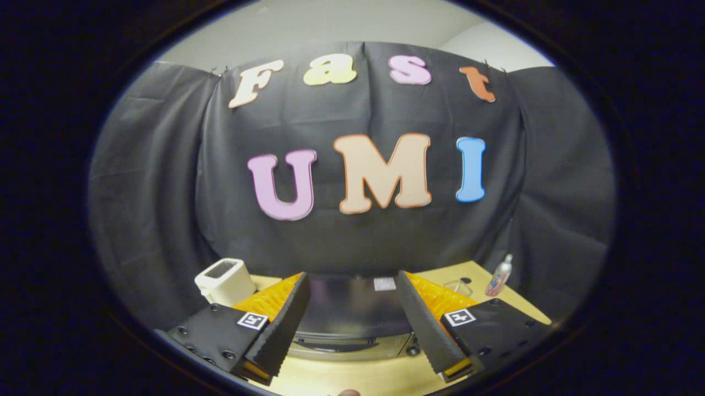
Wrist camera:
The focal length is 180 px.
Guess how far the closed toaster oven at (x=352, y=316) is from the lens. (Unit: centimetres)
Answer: Maybe 26.9 centimetres.
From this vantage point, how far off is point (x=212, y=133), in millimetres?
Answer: Maybe 580 millimetres.
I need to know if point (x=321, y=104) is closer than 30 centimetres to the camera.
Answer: nope
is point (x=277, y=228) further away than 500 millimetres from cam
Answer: yep
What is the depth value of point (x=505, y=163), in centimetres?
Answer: Looks like 63.8 centimetres.
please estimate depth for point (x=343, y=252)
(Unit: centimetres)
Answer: Close to 70.2 centimetres.
